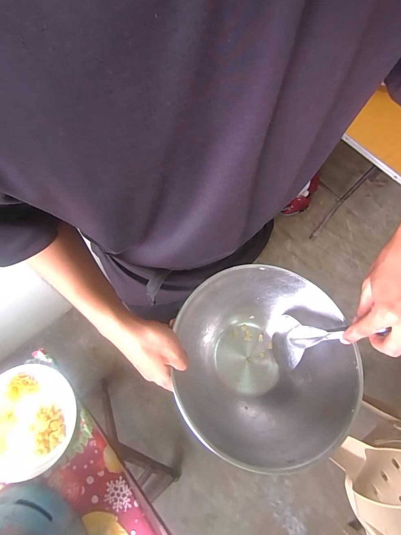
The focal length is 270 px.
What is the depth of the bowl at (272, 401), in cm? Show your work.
Opposite edges: (268, 264), (268, 473)
True size ≈ 29.9 cm
Size in the image = 473 - 264 = 209 px
Depth = focal length · true size / size in the image = 270 · 29.9 / 209 = 38.6 cm
